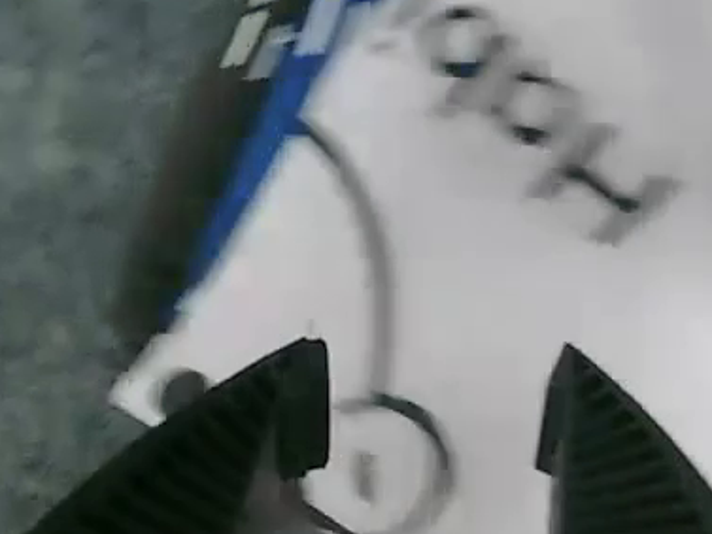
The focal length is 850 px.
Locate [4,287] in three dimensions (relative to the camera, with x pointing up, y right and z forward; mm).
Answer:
(-5, -88, 219)

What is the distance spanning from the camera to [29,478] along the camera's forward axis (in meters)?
0.233

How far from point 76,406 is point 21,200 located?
0.056 metres

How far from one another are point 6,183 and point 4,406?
0.193 ft

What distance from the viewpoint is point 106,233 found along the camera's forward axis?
0.218m

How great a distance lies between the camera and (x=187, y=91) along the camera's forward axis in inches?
8.28

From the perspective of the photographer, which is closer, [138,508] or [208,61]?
[138,508]

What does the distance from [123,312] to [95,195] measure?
0.031 m

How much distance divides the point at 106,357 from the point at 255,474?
132 millimetres

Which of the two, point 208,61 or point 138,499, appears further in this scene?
point 208,61

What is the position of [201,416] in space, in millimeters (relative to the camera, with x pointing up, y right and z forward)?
(-19, -20, 112)

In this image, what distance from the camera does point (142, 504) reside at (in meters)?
0.096

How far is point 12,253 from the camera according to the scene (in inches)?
8.54

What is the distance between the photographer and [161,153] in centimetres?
21.4

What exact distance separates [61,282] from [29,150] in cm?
3.4

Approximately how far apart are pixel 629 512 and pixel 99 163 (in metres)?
0.160

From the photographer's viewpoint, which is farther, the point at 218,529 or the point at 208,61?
the point at 208,61

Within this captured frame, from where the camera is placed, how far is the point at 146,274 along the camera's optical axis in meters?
0.221

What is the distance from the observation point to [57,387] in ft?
0.745

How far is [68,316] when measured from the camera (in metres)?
0.222

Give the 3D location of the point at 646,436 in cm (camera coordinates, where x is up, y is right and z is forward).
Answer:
(-2.1, 3.7, 10.8)
